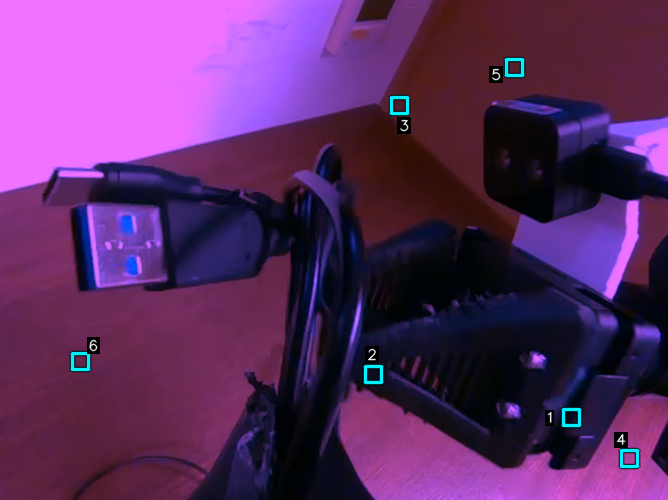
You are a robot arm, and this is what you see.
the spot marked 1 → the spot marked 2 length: 0.07 metres.
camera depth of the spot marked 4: 0.63 metres.
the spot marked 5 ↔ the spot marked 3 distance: 0.23 metres.
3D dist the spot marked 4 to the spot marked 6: 0.67 metres.
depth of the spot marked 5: 0.79 metres.
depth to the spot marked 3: 0.96 metres.
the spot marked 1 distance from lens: 0.17 metres.
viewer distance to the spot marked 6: 0.44 metres.
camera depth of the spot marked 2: 0.16 metres.
